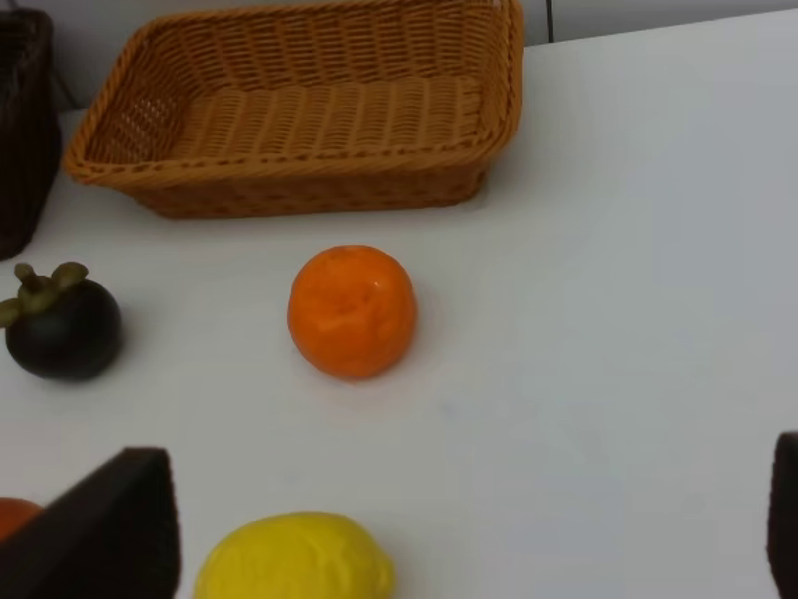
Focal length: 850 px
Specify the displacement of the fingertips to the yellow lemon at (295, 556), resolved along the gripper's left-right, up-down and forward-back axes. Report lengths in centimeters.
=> 5.9 to the left / 16.8 down / 17.6 forward
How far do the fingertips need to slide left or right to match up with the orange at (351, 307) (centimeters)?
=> 4.4 to the left
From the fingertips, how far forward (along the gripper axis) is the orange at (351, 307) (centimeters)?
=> 30.5
